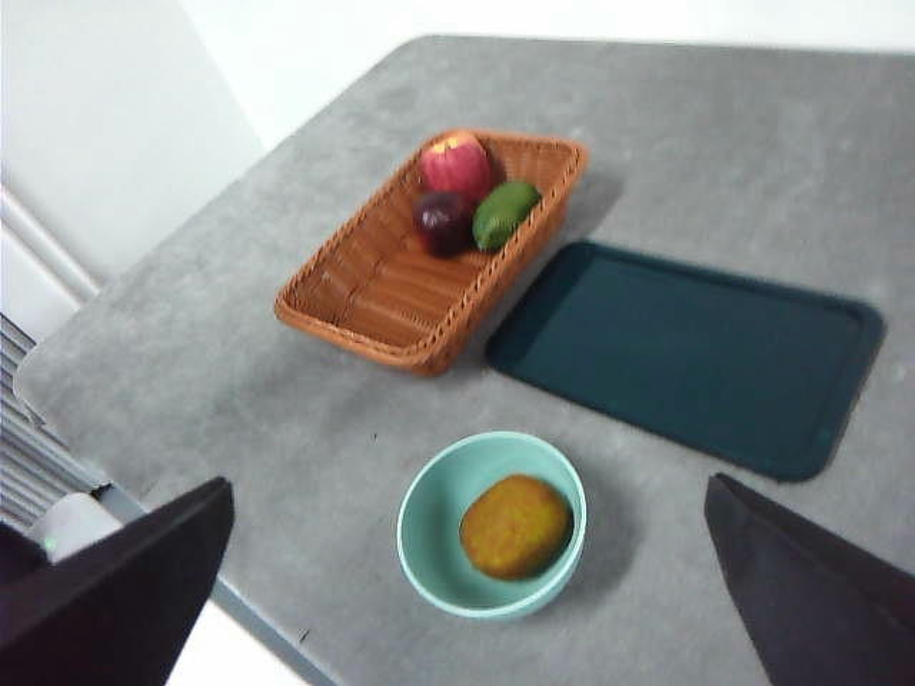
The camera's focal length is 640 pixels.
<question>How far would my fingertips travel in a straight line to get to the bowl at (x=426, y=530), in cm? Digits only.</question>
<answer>32.3</answer>
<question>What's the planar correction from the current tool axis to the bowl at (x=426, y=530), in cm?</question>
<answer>2.9 to the left / 20.2 down</answer>
